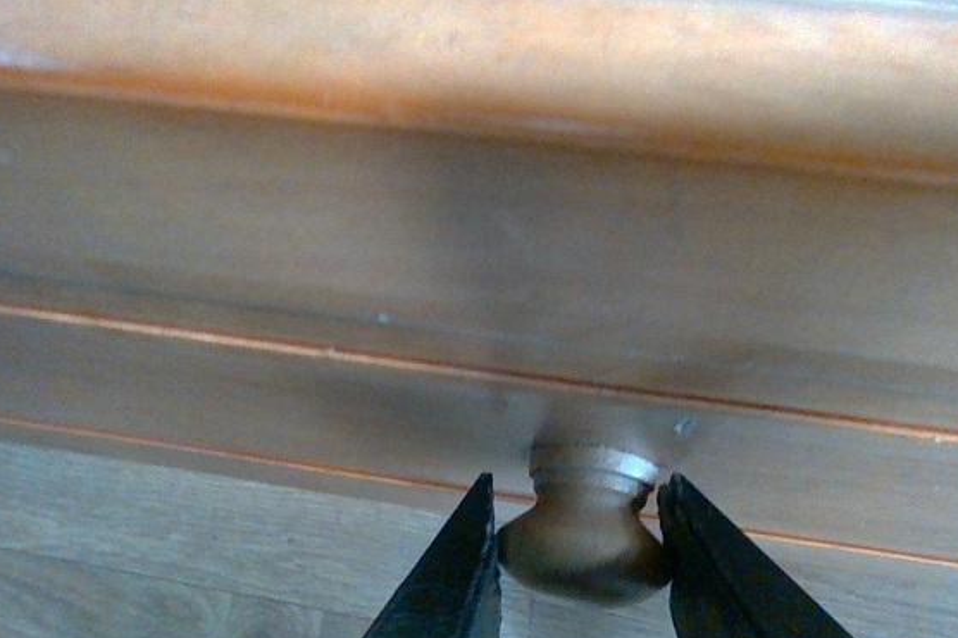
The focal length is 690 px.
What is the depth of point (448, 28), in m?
0.045
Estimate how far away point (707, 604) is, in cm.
7.8
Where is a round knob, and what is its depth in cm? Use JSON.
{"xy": [583, 544], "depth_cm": 8.5}
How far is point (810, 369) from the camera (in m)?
0.065
